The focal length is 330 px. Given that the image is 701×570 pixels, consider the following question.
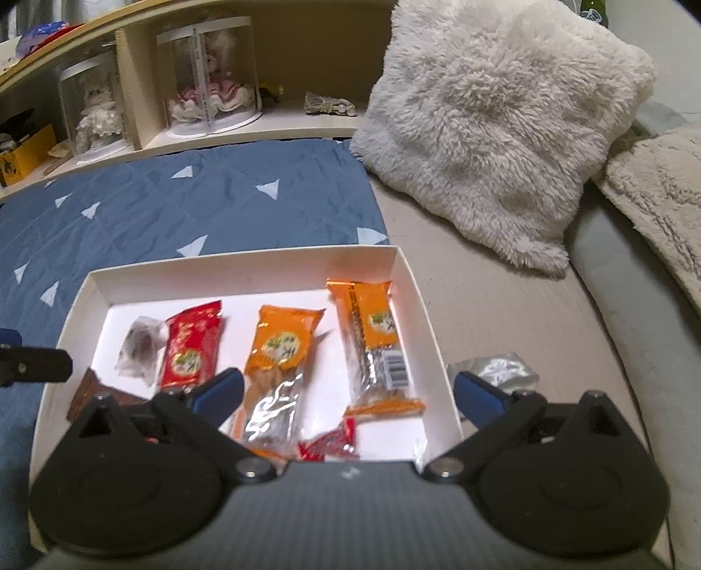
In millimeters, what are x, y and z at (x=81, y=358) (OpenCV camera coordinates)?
(-259, 58, 231)

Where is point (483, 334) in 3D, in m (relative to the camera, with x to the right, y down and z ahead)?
(0.139, 0.039, 0.319)

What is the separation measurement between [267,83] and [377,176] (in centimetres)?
41.1

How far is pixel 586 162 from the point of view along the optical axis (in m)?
0.28

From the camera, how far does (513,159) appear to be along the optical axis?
1.015 ft

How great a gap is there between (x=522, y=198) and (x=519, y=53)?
17.7 cm

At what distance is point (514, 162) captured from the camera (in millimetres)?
310

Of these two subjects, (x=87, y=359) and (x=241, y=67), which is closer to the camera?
(x=87, y=359)

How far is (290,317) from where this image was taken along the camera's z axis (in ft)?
0.86

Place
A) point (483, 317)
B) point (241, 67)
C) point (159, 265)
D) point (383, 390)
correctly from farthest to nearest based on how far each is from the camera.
1. point (241, 67)
2. point (483, 317)
3. point (159, 265)
4. point (383, 390)

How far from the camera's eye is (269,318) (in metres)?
0.26

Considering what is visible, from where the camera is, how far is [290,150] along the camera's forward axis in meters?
0.47

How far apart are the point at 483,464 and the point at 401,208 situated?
413 millimetres

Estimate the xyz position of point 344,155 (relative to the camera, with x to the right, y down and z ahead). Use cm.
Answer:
(-0.9, -21.7, 46.7)

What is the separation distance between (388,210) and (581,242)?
27.7 centimetres

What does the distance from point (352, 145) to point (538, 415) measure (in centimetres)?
47.1

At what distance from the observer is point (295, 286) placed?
12.30 inches

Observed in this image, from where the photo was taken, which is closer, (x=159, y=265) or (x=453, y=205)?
(x=159, y=265)

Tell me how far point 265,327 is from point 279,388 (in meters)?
0.06

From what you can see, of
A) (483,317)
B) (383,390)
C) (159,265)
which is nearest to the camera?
(383,390)

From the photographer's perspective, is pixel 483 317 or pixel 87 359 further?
pixel 483 317

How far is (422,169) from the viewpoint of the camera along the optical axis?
0.39 m

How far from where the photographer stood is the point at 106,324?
0.28m
